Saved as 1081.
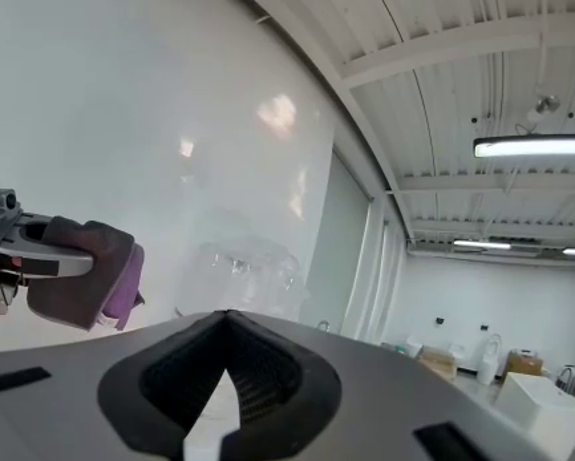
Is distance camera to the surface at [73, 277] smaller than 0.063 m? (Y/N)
N
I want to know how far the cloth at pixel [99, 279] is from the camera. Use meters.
Depth: 0.155 m.
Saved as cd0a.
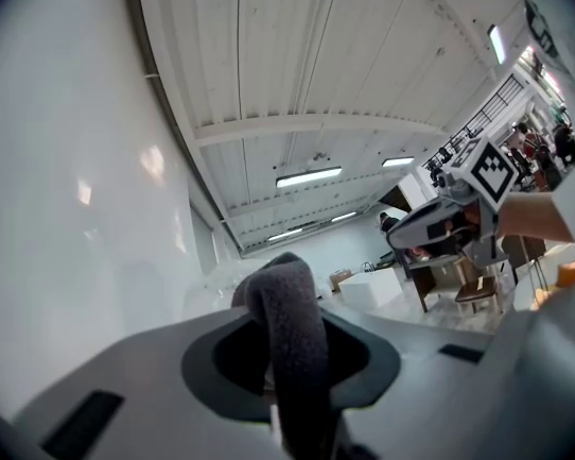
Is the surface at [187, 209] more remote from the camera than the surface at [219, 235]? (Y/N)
N
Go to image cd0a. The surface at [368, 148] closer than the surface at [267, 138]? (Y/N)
N
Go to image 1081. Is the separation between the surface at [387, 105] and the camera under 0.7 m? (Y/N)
N
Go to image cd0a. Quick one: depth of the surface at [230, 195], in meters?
Close to 2.581 m.
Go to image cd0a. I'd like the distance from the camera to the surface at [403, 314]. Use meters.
Close to 1.913 m.
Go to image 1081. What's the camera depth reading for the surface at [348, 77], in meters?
Roughly 1.208 m.
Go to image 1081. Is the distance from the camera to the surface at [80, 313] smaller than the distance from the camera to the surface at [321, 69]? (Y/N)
Y
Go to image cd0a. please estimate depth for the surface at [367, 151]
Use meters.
The camera is 2.741 m from the surface at [367, 151].
